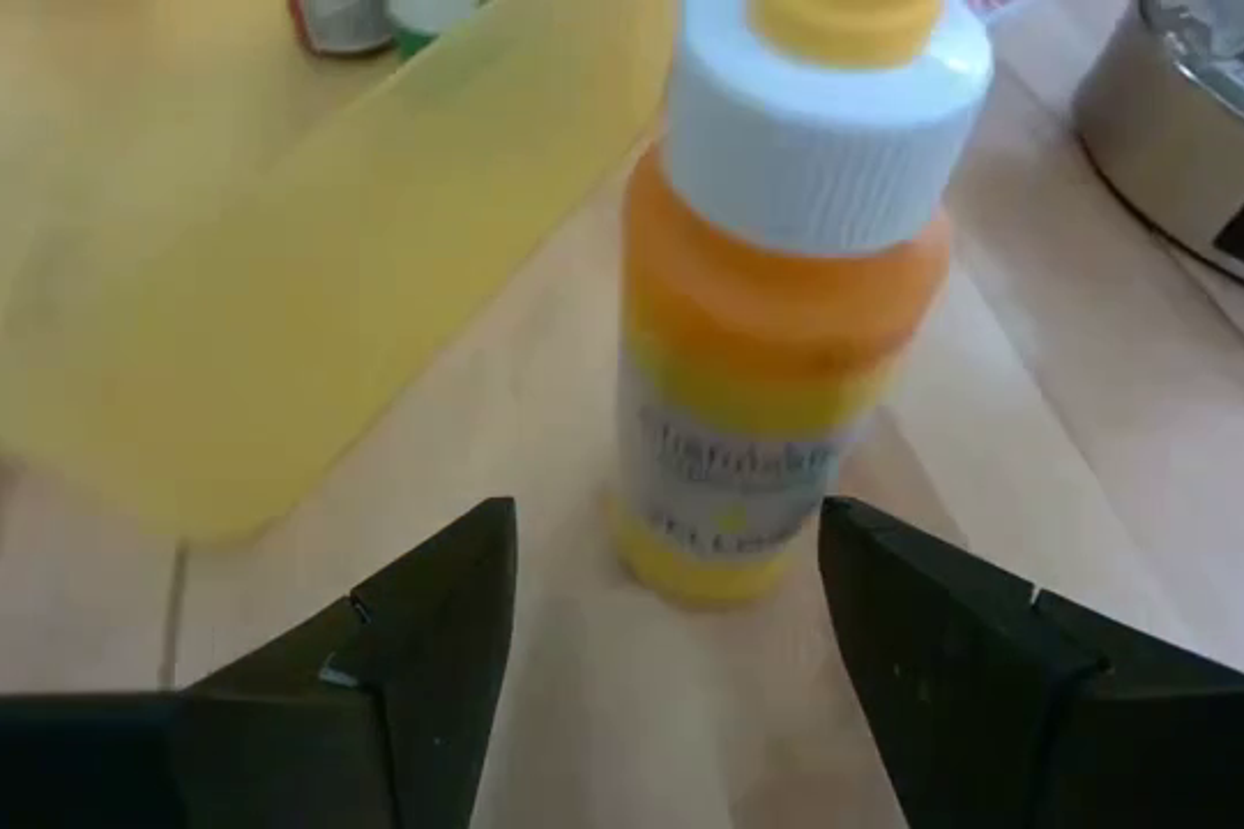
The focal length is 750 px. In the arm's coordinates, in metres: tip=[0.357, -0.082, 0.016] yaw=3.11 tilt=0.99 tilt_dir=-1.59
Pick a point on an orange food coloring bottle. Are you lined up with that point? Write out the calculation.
Orange food coloring bottle: at (777, 323)
Going straight down, the gripper lands at: (685, 538)
Gap right in the picture ≈ 0.006 m
Gap up in the picture ≈ -0.001 m
Picture right, in the arm's axes = (cos(yaw), sin(yaw)) = (cos(3.11), sin(3.11)) = (-1.000, 0.032)
Picture up, in the arm's axes = (-sin(yaw), cos(yaw)) = (-0.032, -1.000)
Move = gap right × picture right + gap up × picture up = 0.006 × (-1.000, 0.032) + (-0.001) × (-0.032, -1.000) = (-0.006, 0.001) m
Target = tip + move = (0.357, -0.082) + (-0.006, 0.001) = (0.351, -0.081) m
Length of the move = √((-0.006)² + 0.001²) = 0.006 m
Lined up (within 0.02 m)? 0.006 < 0.02, so yes
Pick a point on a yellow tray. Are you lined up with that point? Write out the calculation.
Yellow tray: at (226, 275)
Going straight down, the gripper lands at: (685, 538)
Gap right in the picture ≈ -0.064 m
Gap up in the picture ≈ 0.027 m
Picture right, in the arm's axes = (cos(yaw), sin(yaw)) = (cos(3.11), sin(3.11)) = (-1.000, 0.032)
Picture up, in the arm's axes = (-sin(yaw), cos(yaw)) = (-0.032, -1.000)
Move = gap right × picture right + gap up × picture up = -0.064 × (-1.000, 0.032) + 0.027 × (-0.032, -1.000) = (0.063, -0.029) m
Target = tip + move = (0.357, -0.082) + (0.063, -0.029) = (0.420, -0.111) m
Length of the move = √(0.063² + (-0.029)²) = 0.069 m
Lined up (within 0.02 m)? 0.069 ≥ 0.02, so no
